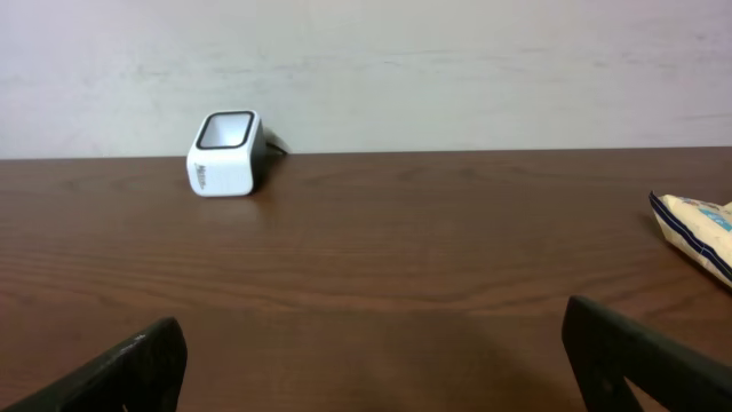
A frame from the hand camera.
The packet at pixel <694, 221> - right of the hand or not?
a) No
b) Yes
b
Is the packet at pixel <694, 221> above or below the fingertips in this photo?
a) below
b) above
b
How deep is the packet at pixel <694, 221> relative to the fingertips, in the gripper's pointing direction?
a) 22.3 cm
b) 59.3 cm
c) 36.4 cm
a
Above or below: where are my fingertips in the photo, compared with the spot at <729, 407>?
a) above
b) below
a
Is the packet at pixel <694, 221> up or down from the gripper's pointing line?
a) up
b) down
b
